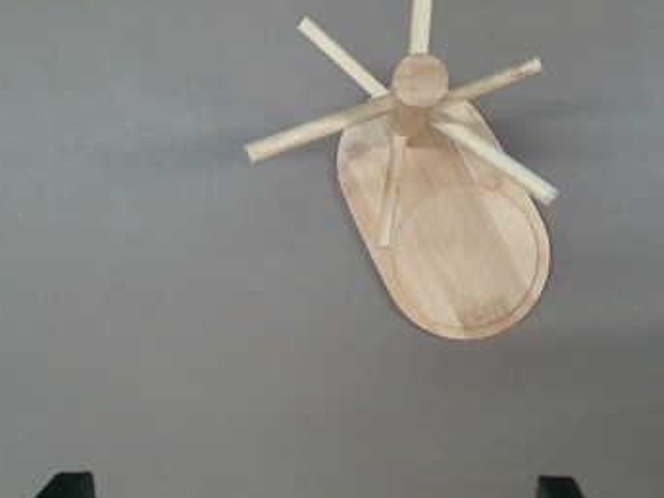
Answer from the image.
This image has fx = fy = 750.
Depth to point (x=51, y=366), please.
Options: 100.2 centimetres | 156.4 centimetres | 244.0 centimetres | 64.2 centimetres
64.2 centimetres
Depth to point (x=258, y=8), please.
Options: 139.8 centimetres | 40.5 centimetres | 92.5 centimetres | 61.2 centimetres
61.2 centimetres
Depth to point (x=14, y=139), please.
Options: 62.9 centimetres | 127.6 centimetres
62.9 centimetres
